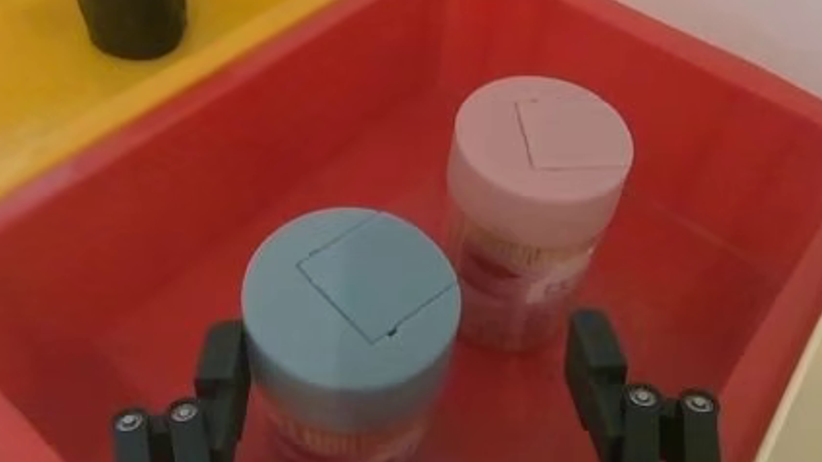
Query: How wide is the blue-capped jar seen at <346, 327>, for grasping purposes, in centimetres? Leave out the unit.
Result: 4.8
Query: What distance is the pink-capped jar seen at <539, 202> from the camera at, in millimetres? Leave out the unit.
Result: 199
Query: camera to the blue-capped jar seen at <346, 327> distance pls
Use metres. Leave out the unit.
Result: 0.166
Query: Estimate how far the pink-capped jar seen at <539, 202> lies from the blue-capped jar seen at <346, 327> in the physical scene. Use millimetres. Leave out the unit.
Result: 64
